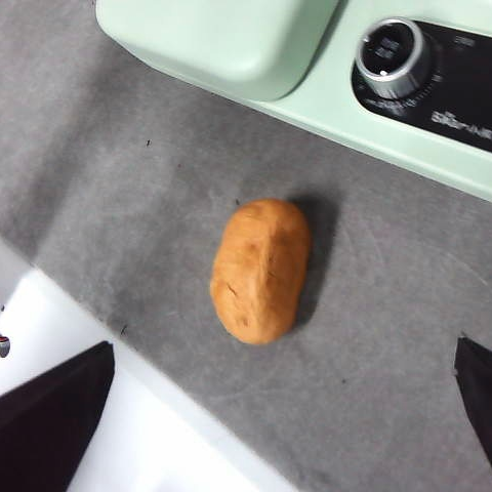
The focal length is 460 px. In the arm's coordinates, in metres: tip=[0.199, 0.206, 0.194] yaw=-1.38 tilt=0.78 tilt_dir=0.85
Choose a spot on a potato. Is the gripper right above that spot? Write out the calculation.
Potato: at (260, 261)
Going straight down, the gripper lands at: (436, 353)
Offset right in the image ≈ -0.085 m
Offset up in the image ≈ 0.051 m
Image right, in the arm's axes = (cos(yaw), sin(yaw)) = (cos(-1.38), sin(-1.38)) = (0.190, -0.982)
Image up, in the arm's axes = (-sin(yaw), cos(yaw)) = (0.982, 0.190)
Move = offset right × image right + offset up × image up = -0.085 × (0.190, -0.982) + 0.051 × (0.982, 0.190) = (0.034, 0.093) m
Goal = tip + move = (0.199, 0.206) + (0.034, 0.093) = (0.233, 0.299) m
Length of the move = √(0.034² + 0.093²) = 0.099 m
Lined up (within 0.02 m)? 0.099 ≥ 0.02, so no
